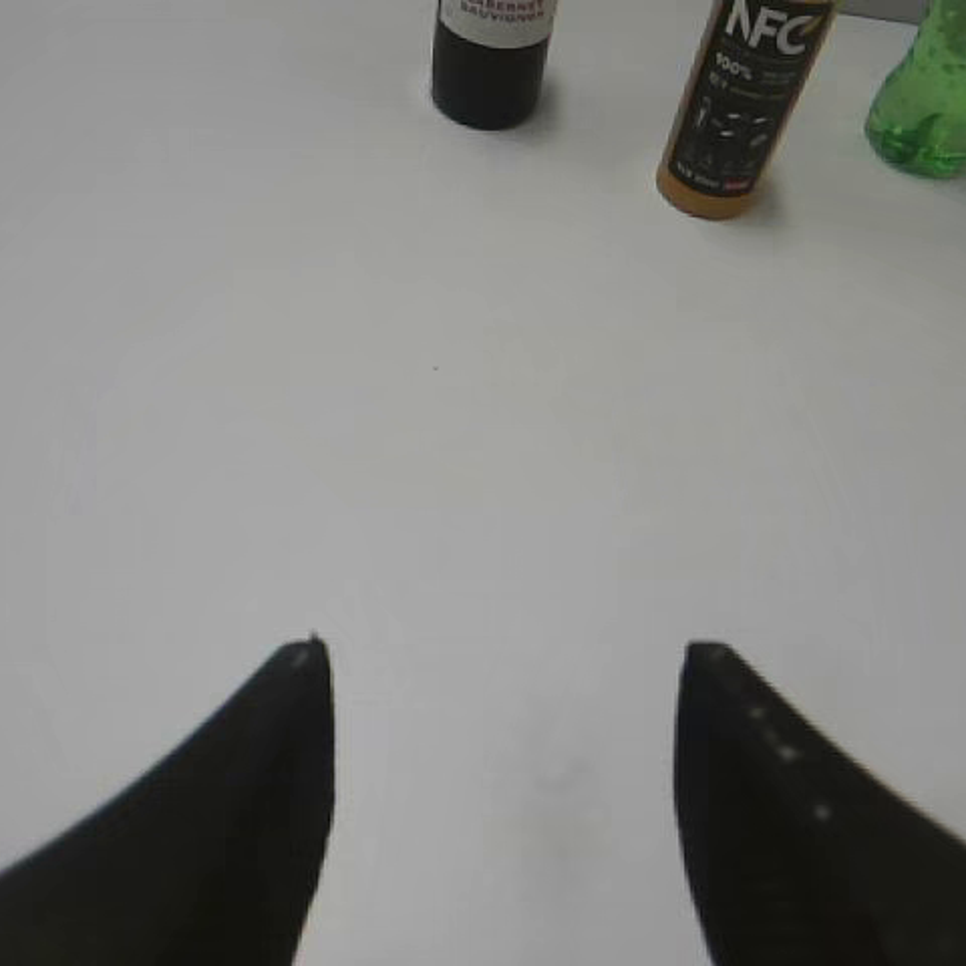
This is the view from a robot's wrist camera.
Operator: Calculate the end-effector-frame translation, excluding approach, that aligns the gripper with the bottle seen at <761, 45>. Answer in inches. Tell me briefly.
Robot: Shift 4.5 in right and 3.5 in up.
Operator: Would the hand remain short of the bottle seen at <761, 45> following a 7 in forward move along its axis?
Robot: yes
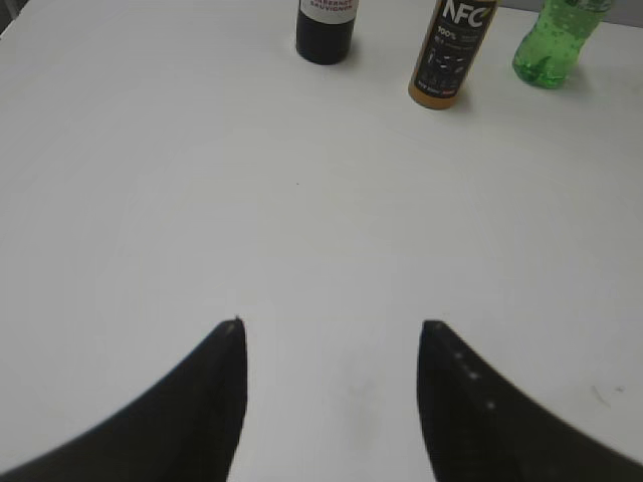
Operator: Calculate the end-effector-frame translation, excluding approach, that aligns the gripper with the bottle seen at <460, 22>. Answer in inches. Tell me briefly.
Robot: Shift 4.5 in right and 3.5 in up.
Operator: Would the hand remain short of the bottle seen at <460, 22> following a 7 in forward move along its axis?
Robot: yes
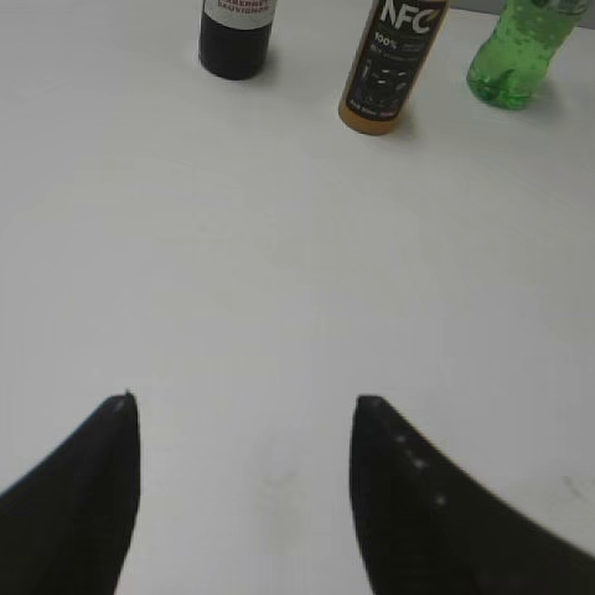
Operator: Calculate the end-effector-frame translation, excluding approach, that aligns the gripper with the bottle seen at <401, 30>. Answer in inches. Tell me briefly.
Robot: Shift 4.5 in right and 3.4 in up.
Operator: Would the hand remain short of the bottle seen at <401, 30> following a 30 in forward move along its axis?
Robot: no
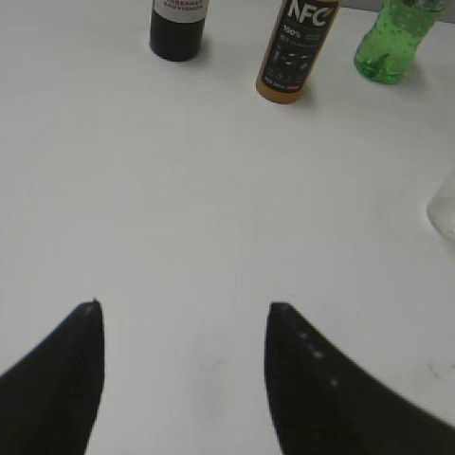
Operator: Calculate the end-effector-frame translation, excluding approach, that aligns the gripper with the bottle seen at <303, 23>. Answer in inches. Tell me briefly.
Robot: Shift 4.5 in right and 3.4 in up.
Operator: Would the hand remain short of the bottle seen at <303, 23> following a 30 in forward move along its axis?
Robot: no
